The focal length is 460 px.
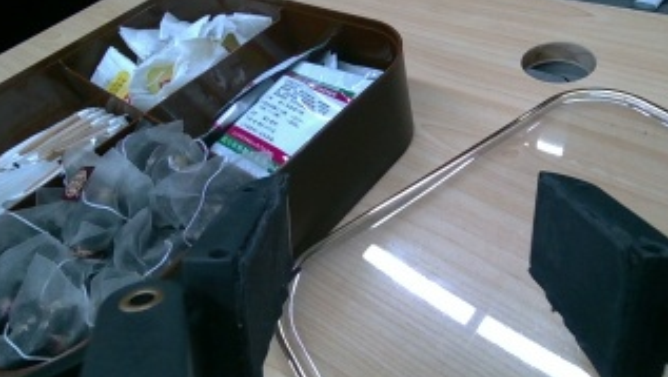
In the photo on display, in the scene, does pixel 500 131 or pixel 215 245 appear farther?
pixel 500 131

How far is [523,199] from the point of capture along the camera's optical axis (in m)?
0.243

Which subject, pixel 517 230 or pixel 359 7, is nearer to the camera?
pixel 517 230

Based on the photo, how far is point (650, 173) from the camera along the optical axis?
0.763 ft

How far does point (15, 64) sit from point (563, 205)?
1.971 feet

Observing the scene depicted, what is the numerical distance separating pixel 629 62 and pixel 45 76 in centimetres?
42.0

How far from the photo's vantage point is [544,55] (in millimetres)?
333

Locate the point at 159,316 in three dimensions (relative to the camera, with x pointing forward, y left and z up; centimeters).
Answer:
(6.4, 2.3, -1.7)

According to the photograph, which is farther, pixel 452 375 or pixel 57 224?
pixel 57 224

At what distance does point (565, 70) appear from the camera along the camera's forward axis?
0.322 m

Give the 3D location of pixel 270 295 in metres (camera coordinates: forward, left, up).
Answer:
(0.083, 0.011, -0.019)

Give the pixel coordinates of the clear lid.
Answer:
(601, 173)

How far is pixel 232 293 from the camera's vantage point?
0.070 metres

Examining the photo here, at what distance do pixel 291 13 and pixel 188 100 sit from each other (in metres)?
0.097

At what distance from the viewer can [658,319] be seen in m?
0.067

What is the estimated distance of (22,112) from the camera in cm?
35.3

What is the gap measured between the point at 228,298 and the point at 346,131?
0.172 metres

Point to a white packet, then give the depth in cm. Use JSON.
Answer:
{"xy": [283, 110], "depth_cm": 26.0}

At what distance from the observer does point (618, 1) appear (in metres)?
1.441
